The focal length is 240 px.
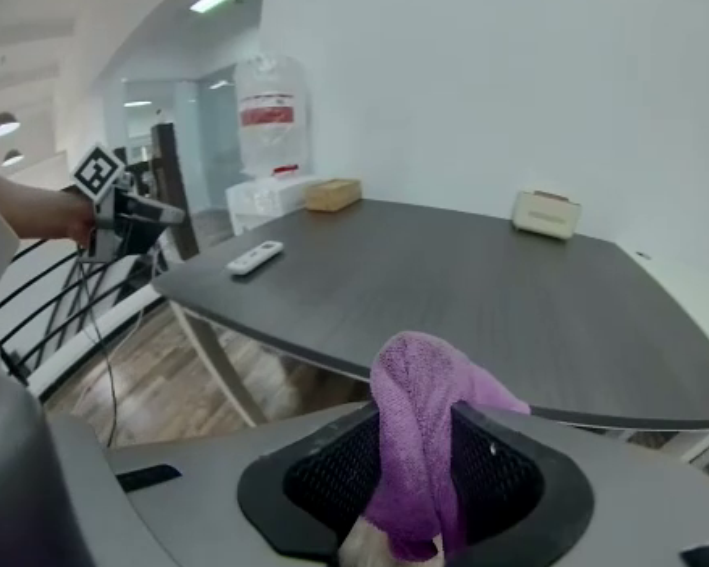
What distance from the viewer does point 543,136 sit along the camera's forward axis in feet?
1.914

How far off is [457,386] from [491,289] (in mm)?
358

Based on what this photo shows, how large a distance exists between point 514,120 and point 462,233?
46.5 centimetres

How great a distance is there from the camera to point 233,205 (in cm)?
95.6

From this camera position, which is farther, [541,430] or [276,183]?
[276,183]

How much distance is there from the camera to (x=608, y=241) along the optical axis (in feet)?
1.954

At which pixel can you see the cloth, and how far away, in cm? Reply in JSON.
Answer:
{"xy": [417, 417], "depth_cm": 9.6}

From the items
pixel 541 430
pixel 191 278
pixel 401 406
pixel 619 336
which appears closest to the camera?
pixel 541 430

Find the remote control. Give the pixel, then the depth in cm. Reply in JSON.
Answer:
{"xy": [255, 257], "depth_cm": 52.1}

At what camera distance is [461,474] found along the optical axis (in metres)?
0.077

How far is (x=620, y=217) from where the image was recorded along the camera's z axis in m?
0.533

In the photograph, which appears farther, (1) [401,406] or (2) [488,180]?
(2) [488,180]

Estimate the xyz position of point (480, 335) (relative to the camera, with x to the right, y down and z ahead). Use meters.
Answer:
(0.170, 0.072, 0.298)

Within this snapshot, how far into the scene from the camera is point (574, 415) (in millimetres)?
175

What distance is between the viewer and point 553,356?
0.803 feet

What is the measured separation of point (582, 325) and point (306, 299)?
457 mm

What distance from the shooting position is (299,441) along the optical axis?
0.233 ft

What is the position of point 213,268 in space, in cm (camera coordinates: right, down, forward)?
(-30.8, -3.1, 52.2)

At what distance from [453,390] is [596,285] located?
55.9 cm
